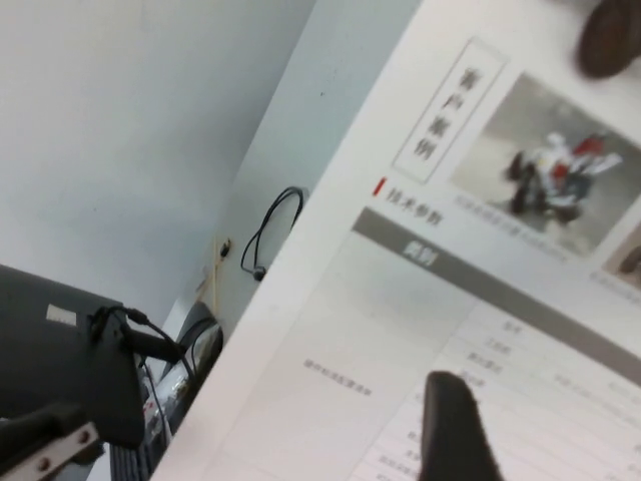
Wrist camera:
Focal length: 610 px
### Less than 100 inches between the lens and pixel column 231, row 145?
yes

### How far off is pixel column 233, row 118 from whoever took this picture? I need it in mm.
1306 millimetres

